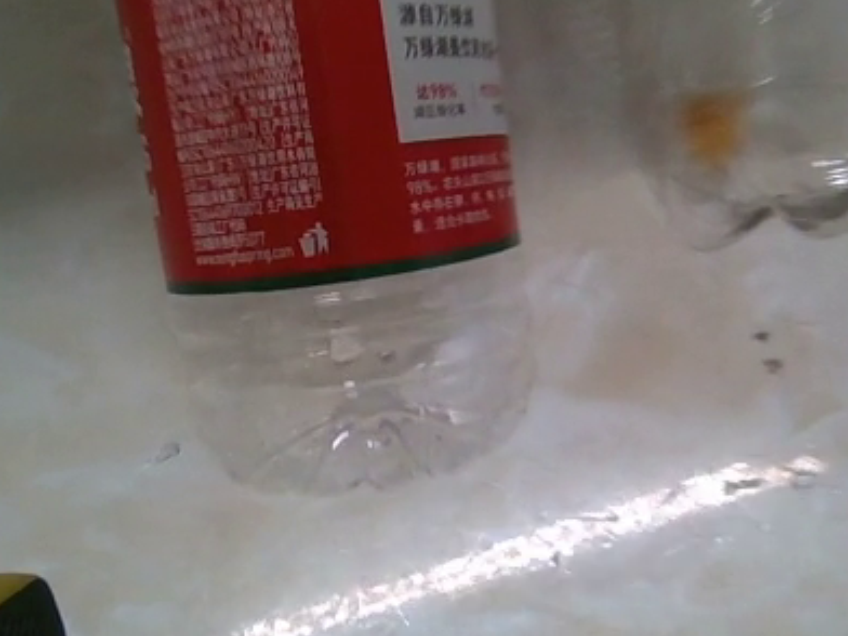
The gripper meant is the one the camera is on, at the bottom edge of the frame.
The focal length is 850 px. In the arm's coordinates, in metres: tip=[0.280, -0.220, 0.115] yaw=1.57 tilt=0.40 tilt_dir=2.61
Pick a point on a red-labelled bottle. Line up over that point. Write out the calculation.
Red-labelled bottle: at (314, 91)
Where the gripper would land: (385, 416)
Offset right in the picture ≈ -0.016 m
Offset up in the picture ≈ 0.062 m
Picture right, in the arm's axes = (cos(yaw), sin(yaw)) = (cos(1.57), sin(1.57)) = (0.001, 1.000)
Picture up, in the arm's axes = (-sin(yaw), cos(yaw)) = (-1.000, 0.001)
Move = offset right × picture right + offset up × picture up = -0.016 × (0.001, 1.000) + 0.062 × (-1.000, 0.001) = (-0.062, -0.016) m
New position = tip + move = (0.280, -0.220) + (-0.062, -0.016) = (0.218, -0.236) m
Length of the move = √((-0.062)² + (-0.016)²) = 0.064 m
Lined up to begin with (within 0.02 m)? 0.064 ≥ 0.02, so no
